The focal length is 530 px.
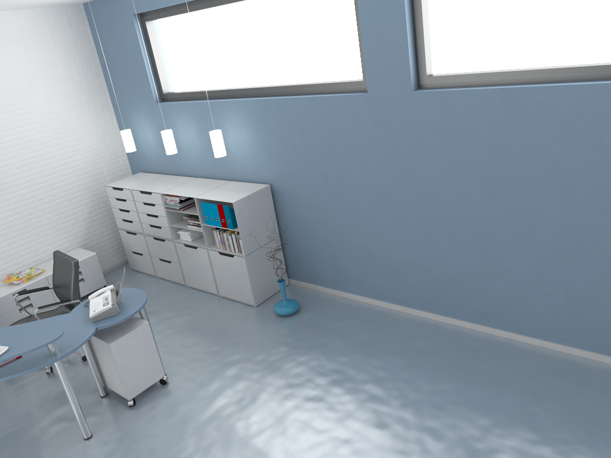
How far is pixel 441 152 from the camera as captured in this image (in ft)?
13.3

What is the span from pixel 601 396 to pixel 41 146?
597 centimetres

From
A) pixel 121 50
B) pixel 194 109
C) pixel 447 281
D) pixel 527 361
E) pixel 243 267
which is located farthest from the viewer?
pixel 121 50

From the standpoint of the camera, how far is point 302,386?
4136mm

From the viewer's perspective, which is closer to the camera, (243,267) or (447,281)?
(447,281)

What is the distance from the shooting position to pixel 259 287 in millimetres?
5416

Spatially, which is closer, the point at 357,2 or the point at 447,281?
the point at 357,2

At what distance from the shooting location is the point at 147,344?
4259mm

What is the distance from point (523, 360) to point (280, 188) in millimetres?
2707

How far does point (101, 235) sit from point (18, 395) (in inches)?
100

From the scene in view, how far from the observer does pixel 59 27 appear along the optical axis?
6.05m

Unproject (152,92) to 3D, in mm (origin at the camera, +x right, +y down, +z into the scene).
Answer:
(-1746, -1563, 6038)

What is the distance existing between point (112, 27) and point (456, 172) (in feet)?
14.2

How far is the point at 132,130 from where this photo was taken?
6.60m

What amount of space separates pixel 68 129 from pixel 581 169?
17.9ft

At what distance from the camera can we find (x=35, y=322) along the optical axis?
13.7 feet

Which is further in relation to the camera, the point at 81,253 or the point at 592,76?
the point at 81,253

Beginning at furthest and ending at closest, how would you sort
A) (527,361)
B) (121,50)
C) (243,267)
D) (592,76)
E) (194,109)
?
1. (121,50)
2. (194,109)
3. (243,267)
4. (527,361)
5. (592,76)

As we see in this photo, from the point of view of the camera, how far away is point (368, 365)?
4250 millimetres

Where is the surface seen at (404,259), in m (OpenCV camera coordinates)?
(0.87, 0.27, 4.67)

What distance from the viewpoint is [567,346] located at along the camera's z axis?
158 inches

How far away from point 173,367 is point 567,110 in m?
3.68

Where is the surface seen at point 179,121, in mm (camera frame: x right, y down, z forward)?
(-1416, -1201, 5935)
